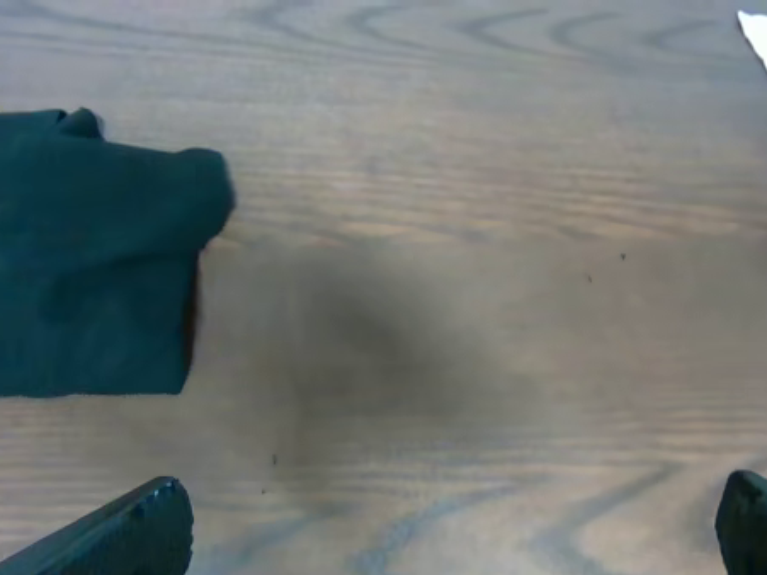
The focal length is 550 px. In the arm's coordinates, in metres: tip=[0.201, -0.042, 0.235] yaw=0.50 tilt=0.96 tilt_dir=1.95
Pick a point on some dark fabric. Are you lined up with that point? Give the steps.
Dark fabric: pixel (58, 222)
Spot straight below the gripper: (367, 571)
Gap right in the image: about -0.198 m
Gap up in the image: about 0.181 m
Image right, in the arm's axes = (cos(yaw), sin(yaw)) = (cos(0.50), sin(0.50)) = (0.878, 0.479)
Image up, in the arm's axes = (-sin(yaw), cos(yaw)) = (-0.479, 0.878)
Move = gap right * image right + gap up * image up = -0.198 * (0.878, 0.479) + 0.181 * (-0.479, 0.878) = (-0.261, 0.064) m
Target = tip + move = (0.201, -0.042) + (-0.261, 0.064) = (-0.060, 0.022) m
Distance to move = sqrt((-0.261)^2 + 0.064^2) = 0.269 m
Lined up (within 0.02 m)? 0.269 >= 0.02, so no
